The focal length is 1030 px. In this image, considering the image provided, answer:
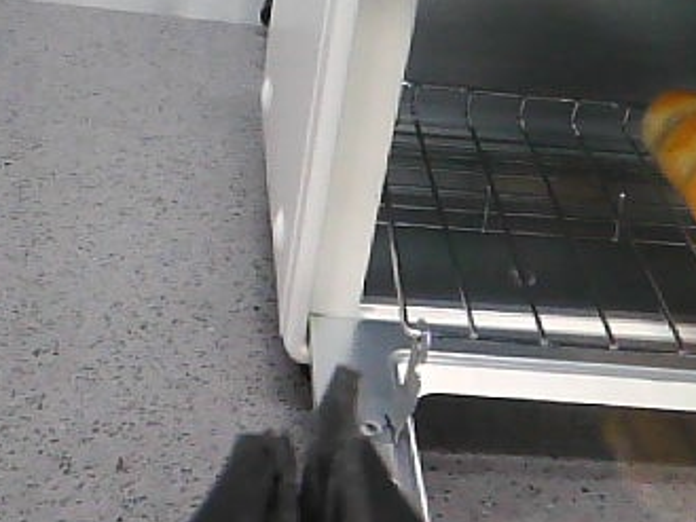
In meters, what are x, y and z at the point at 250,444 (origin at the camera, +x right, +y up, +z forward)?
(-0.011, -0.021, 0.117)

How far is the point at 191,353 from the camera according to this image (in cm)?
41.3

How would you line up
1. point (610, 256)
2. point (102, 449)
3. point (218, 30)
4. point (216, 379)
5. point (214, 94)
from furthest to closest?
1. point (218, 30)
2. point (214, 94)
3. point (610, 256)
4. point (216, 379)
5. point (102, 449)

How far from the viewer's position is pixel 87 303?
0.430 metres

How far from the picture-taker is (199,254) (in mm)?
474

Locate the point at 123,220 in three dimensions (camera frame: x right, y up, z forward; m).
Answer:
(-0.106, 0.019, 0.489)

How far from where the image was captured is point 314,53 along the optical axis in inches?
13.86

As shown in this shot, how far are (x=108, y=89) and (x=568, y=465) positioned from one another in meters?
0.353

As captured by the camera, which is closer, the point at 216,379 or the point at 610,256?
the point at 216,379

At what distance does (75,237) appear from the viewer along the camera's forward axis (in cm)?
47.1

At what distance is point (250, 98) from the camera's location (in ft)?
2.036

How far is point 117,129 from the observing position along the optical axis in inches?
22.19

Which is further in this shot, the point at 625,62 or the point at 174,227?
the point at 625,62

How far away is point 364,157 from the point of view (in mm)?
346

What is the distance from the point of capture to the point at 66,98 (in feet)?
1.922

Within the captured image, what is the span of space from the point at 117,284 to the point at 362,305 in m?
0.121

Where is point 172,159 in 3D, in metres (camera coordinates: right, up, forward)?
(-0.093, 0.053, 0.544)

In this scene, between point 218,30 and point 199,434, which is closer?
point 199,434

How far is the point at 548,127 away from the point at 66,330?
0.280m

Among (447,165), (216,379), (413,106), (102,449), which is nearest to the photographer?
(102,449)

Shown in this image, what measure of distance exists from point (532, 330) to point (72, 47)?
0.385 m

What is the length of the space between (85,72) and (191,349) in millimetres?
265

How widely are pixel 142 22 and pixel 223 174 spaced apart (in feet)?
0.672
